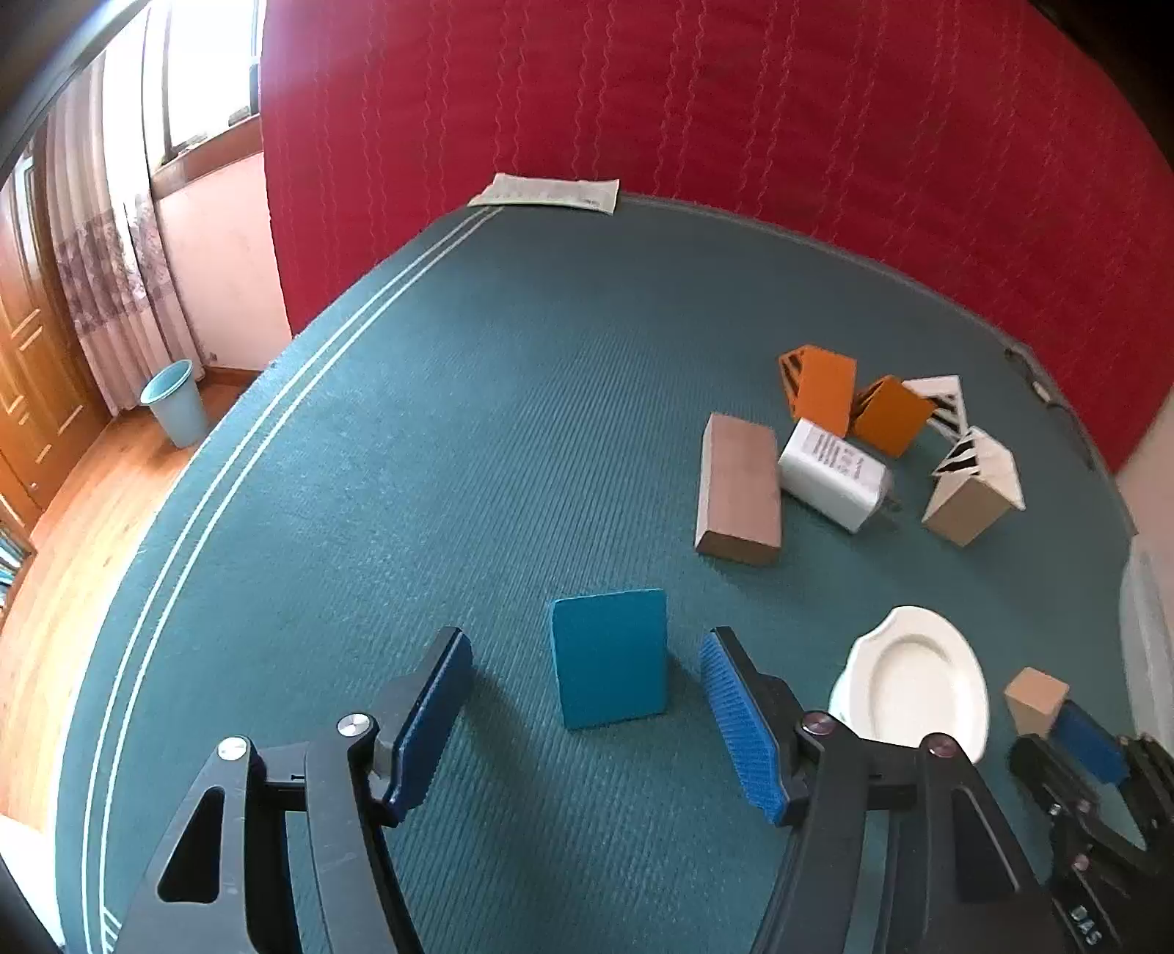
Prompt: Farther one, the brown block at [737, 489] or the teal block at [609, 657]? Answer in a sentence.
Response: I think the brown block.

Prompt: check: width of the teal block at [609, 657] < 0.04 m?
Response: yep

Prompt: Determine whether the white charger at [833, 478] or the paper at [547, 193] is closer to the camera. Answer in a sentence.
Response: The white charger is closer to the camera.

